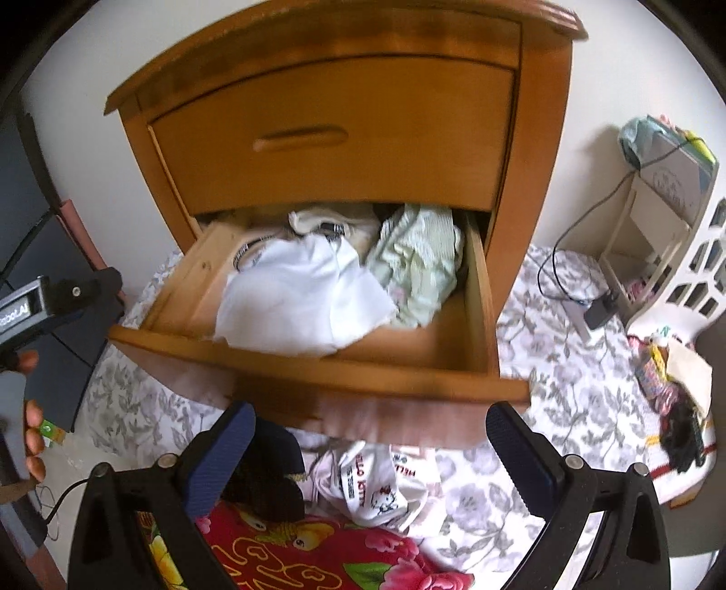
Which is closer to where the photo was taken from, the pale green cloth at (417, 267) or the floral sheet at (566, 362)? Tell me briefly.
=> The pale green cloth is closest.
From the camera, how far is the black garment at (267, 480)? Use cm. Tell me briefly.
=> Roughly 27.6 centimeters.
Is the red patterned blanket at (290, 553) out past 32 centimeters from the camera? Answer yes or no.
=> no
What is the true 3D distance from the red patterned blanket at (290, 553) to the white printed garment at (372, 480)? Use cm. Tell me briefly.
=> Best guess: 14.2 centimeters.
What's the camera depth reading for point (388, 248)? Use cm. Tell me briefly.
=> It's 30.4 centimeters away.
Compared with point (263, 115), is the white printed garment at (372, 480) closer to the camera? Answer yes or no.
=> no
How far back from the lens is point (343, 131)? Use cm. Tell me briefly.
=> 21.0 centimeters, roughly.
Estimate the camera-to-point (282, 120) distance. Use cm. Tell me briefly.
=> The depth is 20.3 centimeters.
